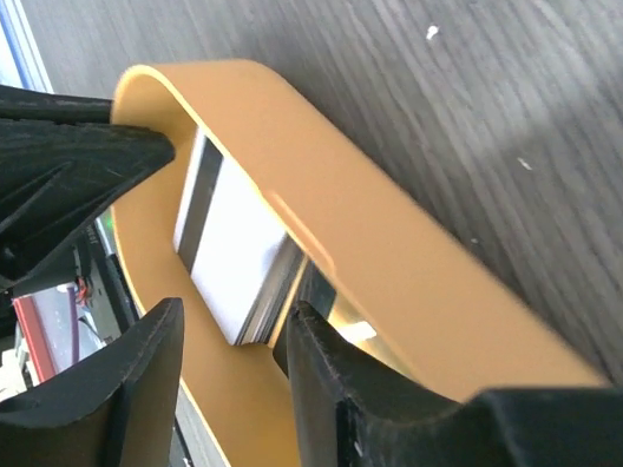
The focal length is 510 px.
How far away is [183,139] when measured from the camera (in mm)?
186

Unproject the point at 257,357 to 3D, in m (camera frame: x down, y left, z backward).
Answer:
(0.047, 0.021, -0.192)

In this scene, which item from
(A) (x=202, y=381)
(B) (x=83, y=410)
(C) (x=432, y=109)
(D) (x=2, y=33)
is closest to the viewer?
(B) (x=83, y=410)

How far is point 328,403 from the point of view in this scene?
0.254 ft

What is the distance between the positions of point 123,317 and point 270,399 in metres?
0.22

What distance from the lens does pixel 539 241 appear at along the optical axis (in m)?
0.11

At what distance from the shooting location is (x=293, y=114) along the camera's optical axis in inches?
5.54

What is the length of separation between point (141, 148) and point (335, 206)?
0.294ft

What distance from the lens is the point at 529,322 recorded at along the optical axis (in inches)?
4.32

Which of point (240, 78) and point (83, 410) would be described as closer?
point (83, 410)

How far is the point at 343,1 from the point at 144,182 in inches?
4.05

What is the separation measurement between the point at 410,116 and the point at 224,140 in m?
0.05

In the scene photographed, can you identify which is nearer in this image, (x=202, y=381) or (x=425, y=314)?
(x=425, y=314)

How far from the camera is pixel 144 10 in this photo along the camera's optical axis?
22.6 cm

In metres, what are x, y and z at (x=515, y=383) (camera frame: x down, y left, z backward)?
(0.028, -0.037, -0.098)

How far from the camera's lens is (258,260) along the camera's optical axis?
0.17 m

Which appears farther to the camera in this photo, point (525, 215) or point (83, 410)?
point (525, 215)

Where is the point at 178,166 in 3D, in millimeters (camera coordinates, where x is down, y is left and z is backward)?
(-26, 52, -196)

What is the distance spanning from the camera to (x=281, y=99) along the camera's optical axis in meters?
0.14

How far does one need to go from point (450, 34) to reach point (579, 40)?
0.089ft

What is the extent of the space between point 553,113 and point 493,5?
0.03m

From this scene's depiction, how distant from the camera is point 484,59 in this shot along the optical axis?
0.11 meters

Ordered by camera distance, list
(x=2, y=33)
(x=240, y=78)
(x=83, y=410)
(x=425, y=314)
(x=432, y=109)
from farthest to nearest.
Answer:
(x=2, y=33)
(x=240, y=78)
(x=432, y=109)
(x=425, y=314)
(x=83, y=410)
